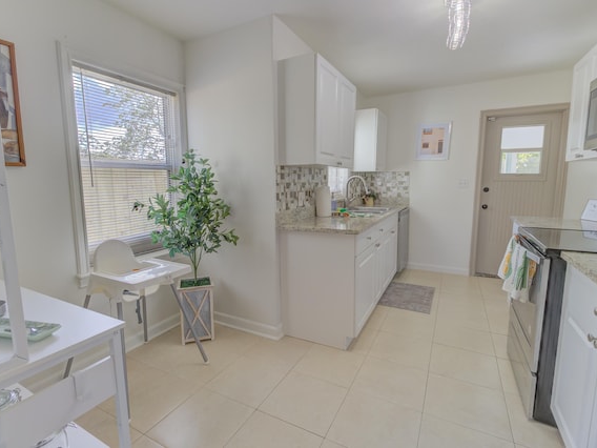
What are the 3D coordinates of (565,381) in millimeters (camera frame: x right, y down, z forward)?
(1158, 683, 1398)

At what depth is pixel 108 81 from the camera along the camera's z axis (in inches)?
80.3

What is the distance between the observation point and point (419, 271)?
13.7 ft

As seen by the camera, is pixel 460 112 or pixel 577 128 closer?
pixel 577 128

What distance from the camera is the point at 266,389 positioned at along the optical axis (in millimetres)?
1838

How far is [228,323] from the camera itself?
262 cm

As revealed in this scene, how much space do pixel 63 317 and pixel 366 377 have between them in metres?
1.67

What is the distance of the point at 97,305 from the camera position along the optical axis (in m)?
2.00

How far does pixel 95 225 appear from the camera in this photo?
2033 mm

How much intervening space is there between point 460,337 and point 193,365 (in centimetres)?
201

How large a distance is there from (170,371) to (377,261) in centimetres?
187

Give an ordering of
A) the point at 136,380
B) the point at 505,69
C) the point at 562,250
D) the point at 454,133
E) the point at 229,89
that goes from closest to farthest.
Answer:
the point at 562,250, the point at 136,380, the point at 229,89, the point at 505,69, the point at 454,133

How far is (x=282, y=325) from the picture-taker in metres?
2.48

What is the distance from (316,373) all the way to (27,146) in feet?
6.99

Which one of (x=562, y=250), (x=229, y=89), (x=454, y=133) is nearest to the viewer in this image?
(x=562, y=250)

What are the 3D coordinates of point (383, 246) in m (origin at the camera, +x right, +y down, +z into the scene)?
(0.80, 0.22, 3.00)

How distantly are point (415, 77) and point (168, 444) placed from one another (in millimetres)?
3836

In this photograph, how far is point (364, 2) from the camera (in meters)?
1.99

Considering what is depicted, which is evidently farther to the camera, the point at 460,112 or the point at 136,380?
the point at 460,112

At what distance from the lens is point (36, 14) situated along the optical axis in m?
1.63

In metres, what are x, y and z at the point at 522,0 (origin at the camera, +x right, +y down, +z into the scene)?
(1.40, -1.40, 2.01)

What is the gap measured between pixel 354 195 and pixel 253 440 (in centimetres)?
330

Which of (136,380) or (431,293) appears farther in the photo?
(431,293)
